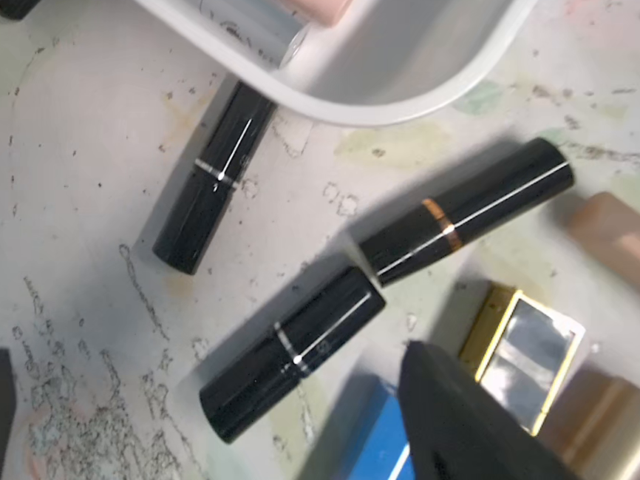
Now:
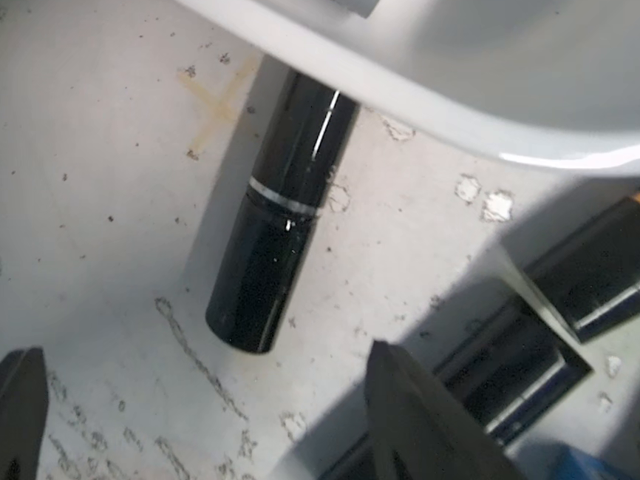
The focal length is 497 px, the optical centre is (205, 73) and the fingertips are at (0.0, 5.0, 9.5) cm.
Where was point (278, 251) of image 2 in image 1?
[206, 205]
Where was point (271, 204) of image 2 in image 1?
[206, 173]
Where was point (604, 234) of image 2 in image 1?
[402, 222]
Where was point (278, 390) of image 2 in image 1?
[194, 319]
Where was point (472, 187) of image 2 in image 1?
[334, 191]
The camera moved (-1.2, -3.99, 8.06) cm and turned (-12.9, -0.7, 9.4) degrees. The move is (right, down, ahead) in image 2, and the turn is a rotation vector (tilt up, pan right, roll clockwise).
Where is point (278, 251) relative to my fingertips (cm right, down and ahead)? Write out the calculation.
Match in image 1: (206, 205)
Lens distortion: small
Corrected for the turn = (206, 205) rotated by (12.9, 0.7, -9.4) degrees = (224, 88)
Disparity in y = 88 - 251 = -163 px
Pixels from centre = 88 - 73 = 15 px
Depth = (focal length · move down - pixels from centre · move ahead) / disparity = (497 · (-3.99) - 15 · 8.06) / (-163) = (-1983.03 - 120.9) / (-163) = -2103.93 / (-163) = 12.9 cm
Right of the camera ≈ 1.9 cm
Down from the camera ≈ 4.3 cm
Offset = (right, down, depth) - fingertips = (1.9, 4.3, 12.9) - (0.0, 5.0, 9.5) = (1.9, -0.7, 3.4) cm
Would closing now pinch that exact spot? no
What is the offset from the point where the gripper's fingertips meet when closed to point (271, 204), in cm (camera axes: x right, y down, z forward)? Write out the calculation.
Match in image 1: (206, 173)
Lens distortion: small
Corrected for the turn = (206, 173) rotated by (12.9, 0.7, -9.4) degrees = (219, 58)
Disparity in y = 58 - 204 = -146 px
Pixels from centre = 58 - 73 = -15 px
Depth = (focal length · move down - pixels from centre · move ahead) / disparity = (497 · (-3.99) - (-15) · 8.06) / (-146) = (-1983.03 - (-120.9)) / (-146) = -1862.13 / (-146) = 12.8 cm
Right of the camera ≈ 1.7 cm
Down from the camera ≈ 3.1 cm
Offset = (right, down, depth) - fingertips = (1.7, 3.1, 12.8) - (0.0, 5.0, 9.5) = (1.7, -1.9, 3.3) cm
Would closing now pinch that exact spot? no
